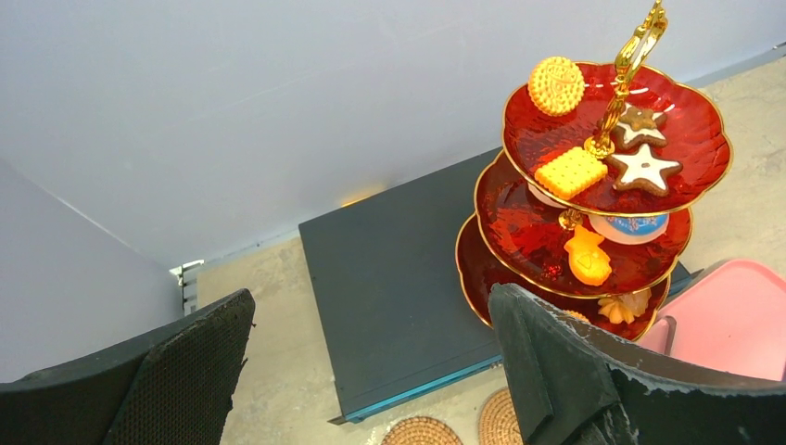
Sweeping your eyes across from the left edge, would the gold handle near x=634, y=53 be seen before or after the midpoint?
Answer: after
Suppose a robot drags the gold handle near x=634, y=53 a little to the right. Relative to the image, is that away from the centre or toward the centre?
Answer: away from the centre
